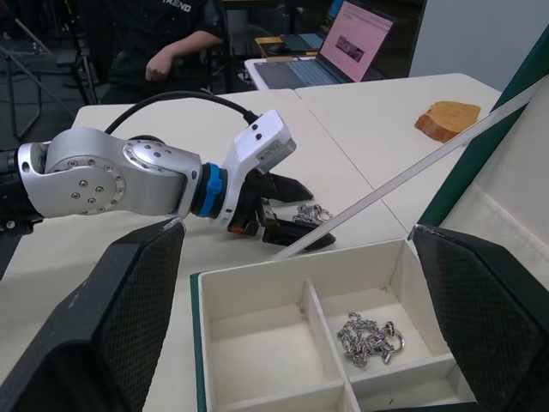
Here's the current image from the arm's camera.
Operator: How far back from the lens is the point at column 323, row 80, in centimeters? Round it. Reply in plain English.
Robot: From the viewpoint of this photo, the point at column 323, row 80 is 107 cm away.
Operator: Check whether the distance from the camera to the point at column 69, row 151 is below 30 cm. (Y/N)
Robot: Y.
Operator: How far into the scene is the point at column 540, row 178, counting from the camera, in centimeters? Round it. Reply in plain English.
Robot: Along the camera's viewing axis, the point at column 540, row 178 is 21 cm out.
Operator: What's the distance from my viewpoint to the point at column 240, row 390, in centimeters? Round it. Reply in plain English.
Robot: The camera is separated from the point at column 240, row 390 by 24 cm.
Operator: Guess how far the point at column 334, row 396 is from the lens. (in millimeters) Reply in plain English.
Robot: The range from the camera to the point at column 334, row 396 is 209 mm.
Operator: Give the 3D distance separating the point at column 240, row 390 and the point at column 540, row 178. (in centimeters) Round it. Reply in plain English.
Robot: Between the point at column 240, row 390 and the point at column 540, row 178, the distance is 24 cm.
